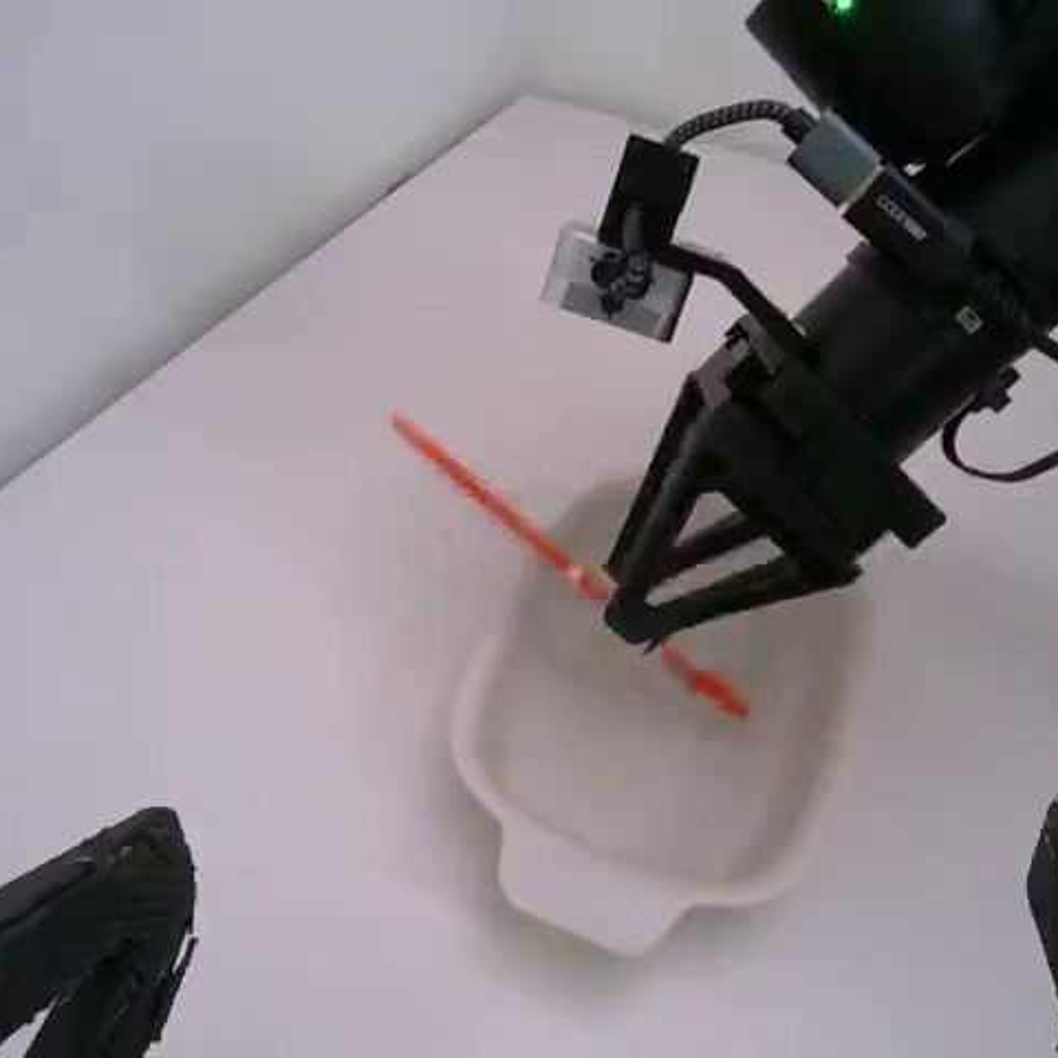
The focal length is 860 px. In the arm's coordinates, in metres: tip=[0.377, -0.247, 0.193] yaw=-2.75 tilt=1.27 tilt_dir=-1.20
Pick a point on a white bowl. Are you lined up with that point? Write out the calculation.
White bowl: at (549, 869)
Going straight down, the gripper lands: below the image
Gap right in the image ≈ -0.006 m
Gap up in the image ≈ 0.082 m
Image right, in the arm's axes = (cos(yaw), sin(yaw)) = (cos(-2.75), sin(-2.75)) = (-0.924, -0.382)
Image up, in the arm's axes = (-sin(yaw), cos(yaw)) = (0.382, -0.924)
Move = gap right × image right + gap up × image up = -0.006 × (-0.924, -0.382) + 0.082 × (0.382, -0.924) = (0.037, -0.073) m
Target = tip + move = (0.377, -0.247) + (0.037, -0.073) = (0.414, -0.320) m
Distance to move = √(0.037² + (-0.073)²) = 0.082 m
Lined up (within 0.02 m)? 0.082 ≥ 0.02, so no
